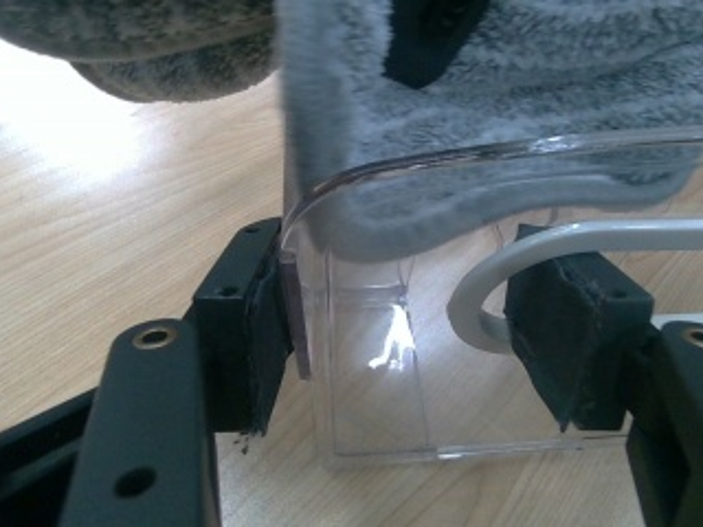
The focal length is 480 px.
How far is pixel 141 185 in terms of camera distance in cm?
27.1

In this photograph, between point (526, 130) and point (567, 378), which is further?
point (526, 130)

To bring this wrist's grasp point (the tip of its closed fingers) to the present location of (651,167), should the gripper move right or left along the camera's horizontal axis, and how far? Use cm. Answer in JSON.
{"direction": "right", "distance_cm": 4.5}

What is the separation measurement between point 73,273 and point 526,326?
21.6 cm

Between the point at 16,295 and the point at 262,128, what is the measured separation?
0.162 m

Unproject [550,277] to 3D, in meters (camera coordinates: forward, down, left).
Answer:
(0.088, 0.003, -0.037)

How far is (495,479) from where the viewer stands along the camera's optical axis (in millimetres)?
176

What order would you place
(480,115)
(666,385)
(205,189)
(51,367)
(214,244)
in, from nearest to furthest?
(666,385) → (480,115) → (51,367) → (214,244) → (205,189)

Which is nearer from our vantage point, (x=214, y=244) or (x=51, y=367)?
(x=51, y=367)

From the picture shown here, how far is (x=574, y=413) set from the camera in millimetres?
80

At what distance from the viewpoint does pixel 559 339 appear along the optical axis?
86mm

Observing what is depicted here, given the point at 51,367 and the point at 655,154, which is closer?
the point at 655,154

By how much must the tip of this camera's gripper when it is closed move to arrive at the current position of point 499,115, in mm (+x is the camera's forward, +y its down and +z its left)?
(16, -34, -30)

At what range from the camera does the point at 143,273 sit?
9.18 inches

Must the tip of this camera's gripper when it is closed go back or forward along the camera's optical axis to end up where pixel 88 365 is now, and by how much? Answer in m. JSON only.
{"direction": "forward", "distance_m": 0.095}

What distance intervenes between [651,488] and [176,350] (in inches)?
2.85

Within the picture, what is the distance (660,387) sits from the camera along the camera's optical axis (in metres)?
0.067

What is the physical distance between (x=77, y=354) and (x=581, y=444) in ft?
0.691

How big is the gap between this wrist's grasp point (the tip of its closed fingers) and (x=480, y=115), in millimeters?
45

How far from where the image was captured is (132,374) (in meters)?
0.068

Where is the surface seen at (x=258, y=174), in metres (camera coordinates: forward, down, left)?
(0.278, -0.051, 0.054)

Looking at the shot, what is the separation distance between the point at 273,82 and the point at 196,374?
309mm

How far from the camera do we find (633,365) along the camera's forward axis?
7.4cm

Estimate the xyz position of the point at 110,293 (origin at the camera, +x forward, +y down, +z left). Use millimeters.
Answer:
(226, 14, 112)

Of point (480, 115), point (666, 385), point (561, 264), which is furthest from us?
point (480, 115)

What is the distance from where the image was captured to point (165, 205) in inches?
10.30

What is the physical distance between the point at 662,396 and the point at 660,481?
12mm
